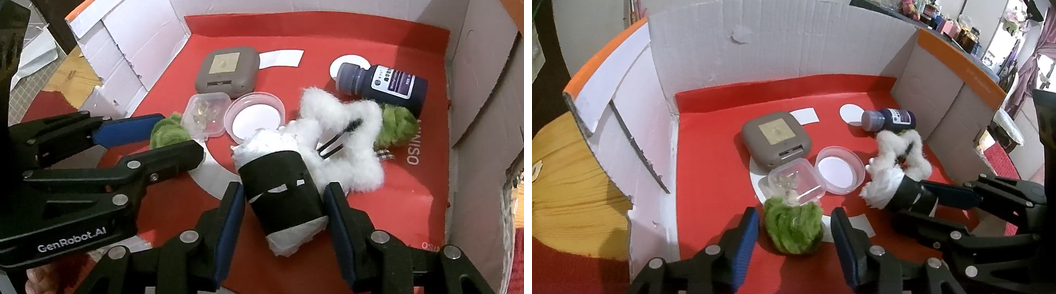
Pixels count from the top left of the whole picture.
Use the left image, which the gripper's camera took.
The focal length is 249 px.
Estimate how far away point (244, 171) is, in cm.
12.0
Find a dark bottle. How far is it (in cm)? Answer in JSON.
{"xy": [385, 81], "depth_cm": 13.7}
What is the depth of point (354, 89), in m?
0.151
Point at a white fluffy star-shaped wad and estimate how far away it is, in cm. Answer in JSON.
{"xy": [344, 148], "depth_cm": 12.4}
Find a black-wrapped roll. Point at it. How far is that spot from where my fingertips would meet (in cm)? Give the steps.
Where the fingertips would meet: pixel (284, 194), depth ~ 12.9 cm
Black-wrapped roll: pixel (282, 195), depth ~ 10.7 cm
Forward = object depth - fingertip depth = 10.7 - 12.9 = -2.2 cm
Right of the fingertips ~ -0.1 cm
Down from the fingertips ~ -0.6 cm
Total distance = sqrt(forward**2 + right**2 + down**2) = sqrt((-2.2)**2 + (-0.1)**2 + (-0.6)**2) = 2.3 cm
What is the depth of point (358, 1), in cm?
16.8
